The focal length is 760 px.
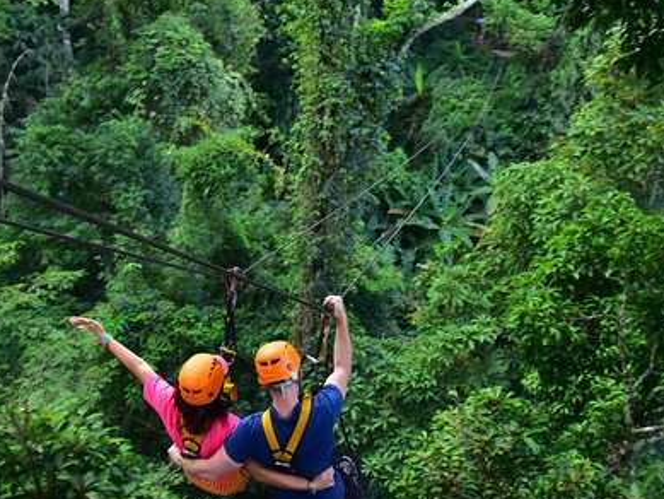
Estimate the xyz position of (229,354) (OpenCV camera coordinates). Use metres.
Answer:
(-0.39, 0.40, 2.85)

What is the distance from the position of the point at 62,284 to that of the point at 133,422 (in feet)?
5.37

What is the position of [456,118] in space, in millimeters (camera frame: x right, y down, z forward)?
(2114, -2203, 12913)

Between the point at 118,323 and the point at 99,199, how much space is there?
8.09 feet

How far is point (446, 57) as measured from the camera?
14.6 m

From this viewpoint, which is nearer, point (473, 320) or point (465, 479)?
point (465, 479)

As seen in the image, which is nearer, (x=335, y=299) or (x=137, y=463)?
(x=137, y=463)

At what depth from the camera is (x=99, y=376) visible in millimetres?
7096

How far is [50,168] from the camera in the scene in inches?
386

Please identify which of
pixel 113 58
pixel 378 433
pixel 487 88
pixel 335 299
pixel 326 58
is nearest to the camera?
pixel 335 299

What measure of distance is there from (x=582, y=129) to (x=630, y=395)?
2.97 m

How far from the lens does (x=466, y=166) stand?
12.9 metres

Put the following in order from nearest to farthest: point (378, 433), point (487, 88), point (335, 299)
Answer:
point (335, 299)
point (378, 433)
point (487, 88)

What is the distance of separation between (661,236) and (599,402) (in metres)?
0.84

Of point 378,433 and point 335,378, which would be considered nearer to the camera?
point 335,378

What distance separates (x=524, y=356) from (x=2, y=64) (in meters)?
10.8

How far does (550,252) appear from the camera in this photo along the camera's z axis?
383 centimetres

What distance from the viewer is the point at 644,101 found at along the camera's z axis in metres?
5.89

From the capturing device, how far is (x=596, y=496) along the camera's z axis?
8.72 ft

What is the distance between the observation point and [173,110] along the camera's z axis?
376 inches

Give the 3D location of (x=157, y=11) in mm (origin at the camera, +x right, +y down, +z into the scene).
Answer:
(-2379, -3248, 10575)

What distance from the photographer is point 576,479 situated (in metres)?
2.59

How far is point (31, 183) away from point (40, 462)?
8.78 metres
